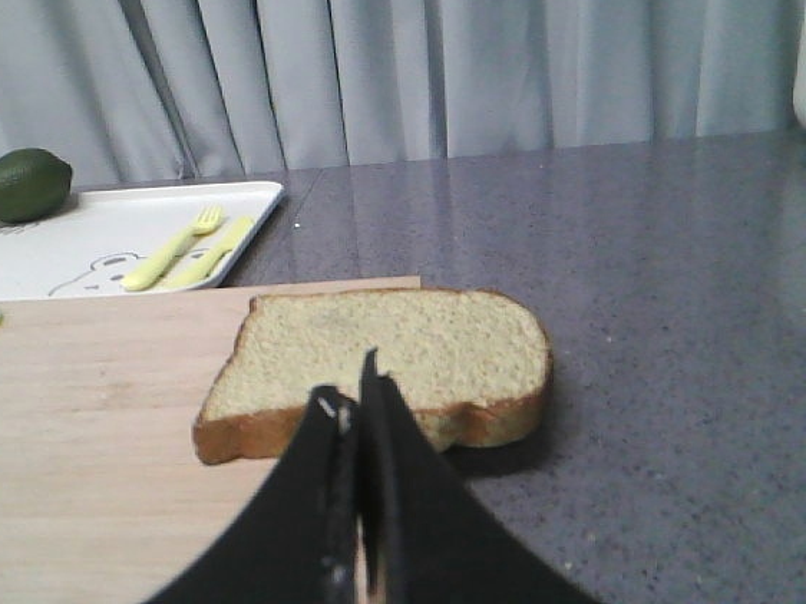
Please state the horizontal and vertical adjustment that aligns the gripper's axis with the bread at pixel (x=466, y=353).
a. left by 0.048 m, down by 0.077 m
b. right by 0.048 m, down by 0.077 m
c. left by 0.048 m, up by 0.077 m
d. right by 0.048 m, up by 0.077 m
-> b
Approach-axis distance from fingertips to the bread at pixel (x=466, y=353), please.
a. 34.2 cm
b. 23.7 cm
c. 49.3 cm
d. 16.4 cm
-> d
